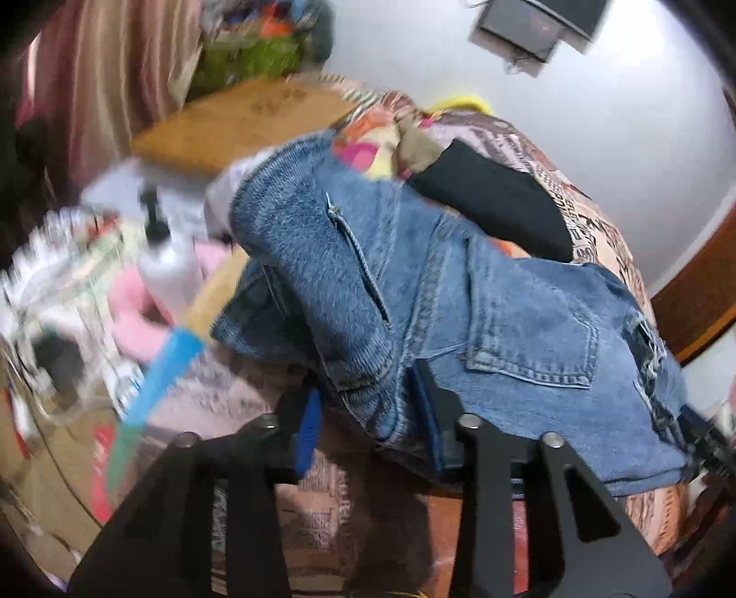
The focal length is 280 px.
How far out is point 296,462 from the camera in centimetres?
6.2

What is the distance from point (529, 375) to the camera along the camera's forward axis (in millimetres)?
130

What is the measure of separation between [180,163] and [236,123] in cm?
15.3

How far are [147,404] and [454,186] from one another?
0.372m

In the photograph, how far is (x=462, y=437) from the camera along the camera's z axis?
0.070 meters

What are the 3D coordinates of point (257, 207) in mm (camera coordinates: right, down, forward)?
(-37, -30, 85)

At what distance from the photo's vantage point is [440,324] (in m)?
0.136

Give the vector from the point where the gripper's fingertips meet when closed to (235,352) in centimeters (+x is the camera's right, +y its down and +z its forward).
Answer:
(-6.9, -0.6, 0.2)

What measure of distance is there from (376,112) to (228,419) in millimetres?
974

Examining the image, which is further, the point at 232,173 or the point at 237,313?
the point at 232,173

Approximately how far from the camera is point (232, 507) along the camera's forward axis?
0.044 m

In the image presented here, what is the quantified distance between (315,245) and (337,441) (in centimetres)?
8.8

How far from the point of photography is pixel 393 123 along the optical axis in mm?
818

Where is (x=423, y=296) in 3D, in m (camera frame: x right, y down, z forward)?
(0.028, 0.000, 0.142)

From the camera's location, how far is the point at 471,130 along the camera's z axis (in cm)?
60.7

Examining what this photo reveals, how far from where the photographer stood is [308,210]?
0.321 ft

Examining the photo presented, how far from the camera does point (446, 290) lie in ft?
0.483

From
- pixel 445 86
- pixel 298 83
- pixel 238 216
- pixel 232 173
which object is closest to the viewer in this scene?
pixel 238 216

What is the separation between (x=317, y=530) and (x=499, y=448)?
8.6cm

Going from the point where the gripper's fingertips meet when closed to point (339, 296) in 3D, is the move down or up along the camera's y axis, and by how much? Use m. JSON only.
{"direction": "up", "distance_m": 0.035}

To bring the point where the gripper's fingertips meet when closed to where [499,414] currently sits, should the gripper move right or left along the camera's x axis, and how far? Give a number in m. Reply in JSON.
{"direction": "right", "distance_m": 0.063}

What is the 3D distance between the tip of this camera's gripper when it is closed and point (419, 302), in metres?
0.042

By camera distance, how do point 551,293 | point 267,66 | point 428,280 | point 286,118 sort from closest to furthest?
1. point 428,280
2. point 551,293
3. point 286,118
4. point 267,66

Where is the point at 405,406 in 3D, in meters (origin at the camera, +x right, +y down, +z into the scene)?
(0.014, 0.042, 0.102)

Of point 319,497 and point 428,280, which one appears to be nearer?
point 319,497

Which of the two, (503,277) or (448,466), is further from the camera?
(503,277)

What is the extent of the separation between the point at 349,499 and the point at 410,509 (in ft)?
0.097
